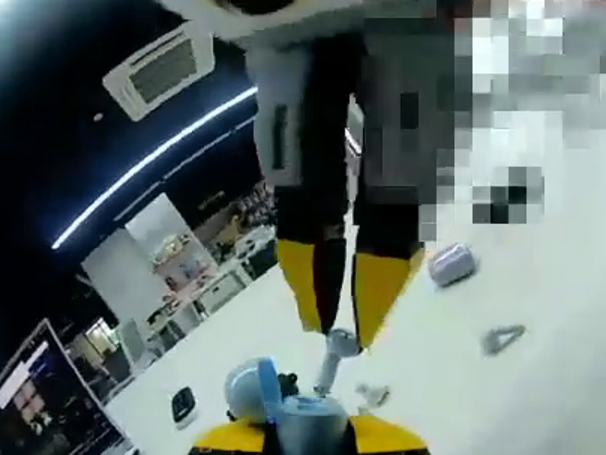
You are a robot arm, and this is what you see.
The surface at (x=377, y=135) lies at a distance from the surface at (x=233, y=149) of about 221.2 inches.
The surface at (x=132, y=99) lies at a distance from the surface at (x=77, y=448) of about 103.7 inches.
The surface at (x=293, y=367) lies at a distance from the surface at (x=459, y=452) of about 9.6 inches.
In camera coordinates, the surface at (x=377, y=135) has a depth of 4.0 inches.
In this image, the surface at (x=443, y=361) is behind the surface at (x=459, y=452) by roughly 3.0 inches.
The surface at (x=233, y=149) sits 212.8 inches from the camera.
